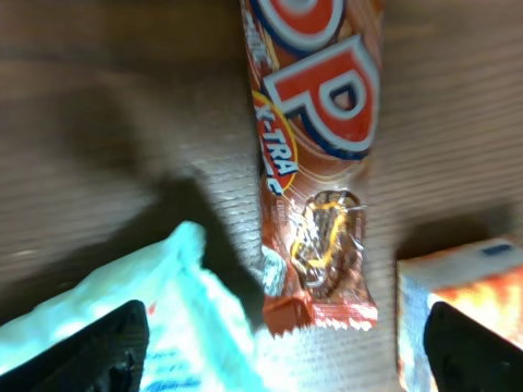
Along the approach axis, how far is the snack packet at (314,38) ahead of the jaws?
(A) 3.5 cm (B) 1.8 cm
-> A
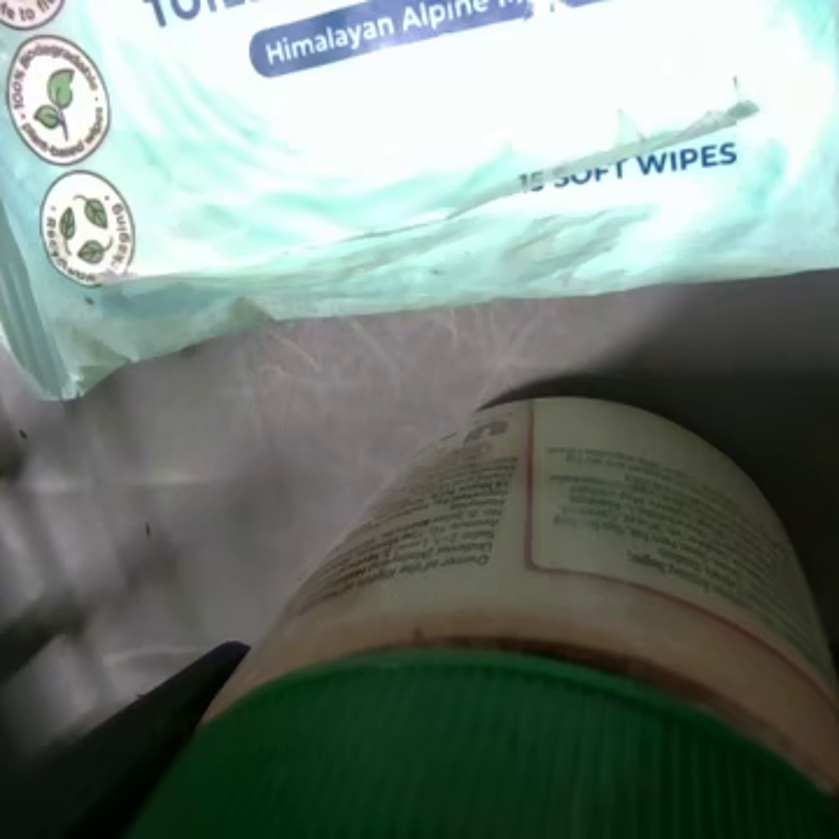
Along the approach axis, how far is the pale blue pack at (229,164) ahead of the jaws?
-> 1.9 cm
